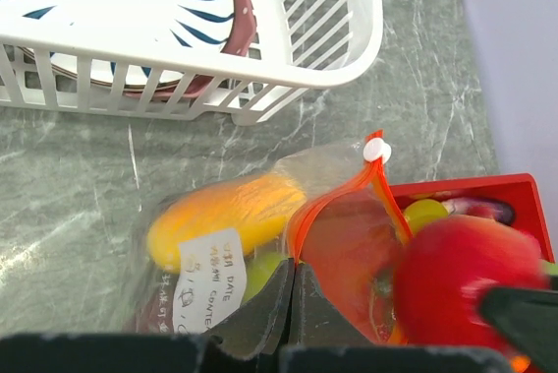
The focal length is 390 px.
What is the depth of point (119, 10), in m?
0.32
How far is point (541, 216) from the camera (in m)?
0.58
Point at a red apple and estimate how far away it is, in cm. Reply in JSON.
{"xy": [462, 256], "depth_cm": 17.1}
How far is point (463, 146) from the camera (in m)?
0.64
